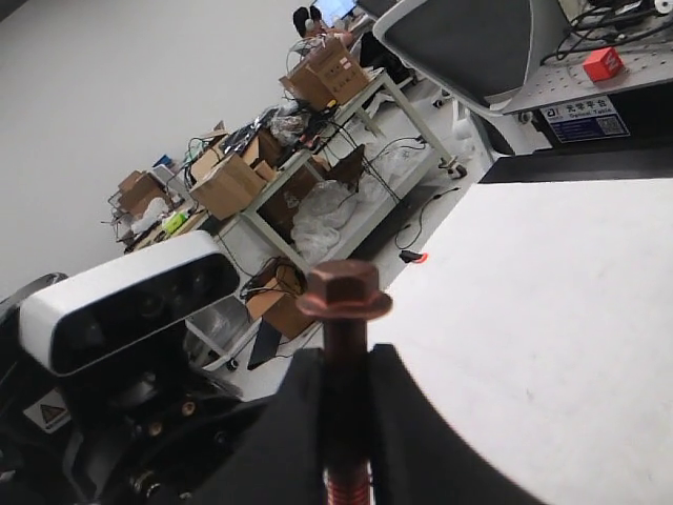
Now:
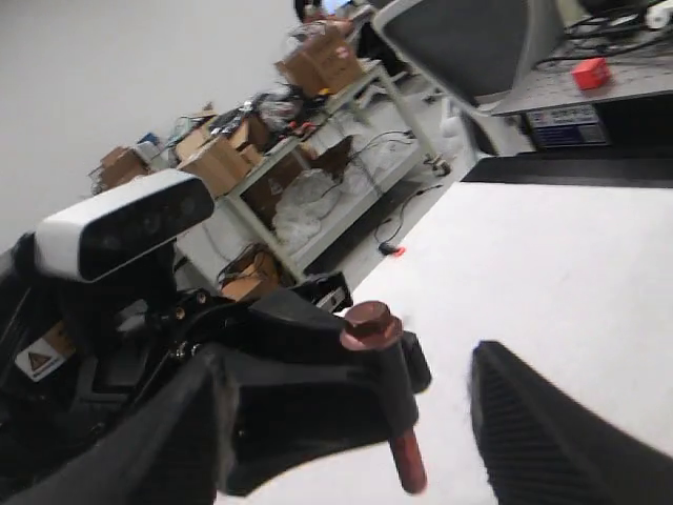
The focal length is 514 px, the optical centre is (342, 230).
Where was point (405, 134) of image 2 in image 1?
[416, 139]
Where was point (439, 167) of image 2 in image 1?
[454, 170]
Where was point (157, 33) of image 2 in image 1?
[165, 58]
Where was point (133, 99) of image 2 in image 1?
[145, 125]
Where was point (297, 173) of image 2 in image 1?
[311, 185]
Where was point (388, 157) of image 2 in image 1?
[402, 163]
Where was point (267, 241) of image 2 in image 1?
[287, 254]
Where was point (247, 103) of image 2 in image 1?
[257, 120]
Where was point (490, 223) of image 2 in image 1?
[512, 223]
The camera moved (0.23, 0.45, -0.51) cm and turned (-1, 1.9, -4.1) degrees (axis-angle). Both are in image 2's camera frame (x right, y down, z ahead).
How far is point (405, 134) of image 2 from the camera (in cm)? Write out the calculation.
Match in image 1: (416, 139)
Lens distortion: small
With the camera's turn undone = (416, 139) rotated by (1, -1.9, 4.1) degrees = (406, 135)
Parallax in x = 406 - 405 = 1 px, too small to triangulate
Depth by eye ≈ 258.5 cm
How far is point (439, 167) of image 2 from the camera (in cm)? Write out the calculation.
Match in image 1: (454, 170)
Lens distortion: small
With the camera's turn undone = (454, 170) rotated by (1, -1.9, 4.1) degrees = (441, 169)
Parallax in x = 441 - 439 = 2 px, too small to triangulate
Depth by eye ≈ 243.8 cm
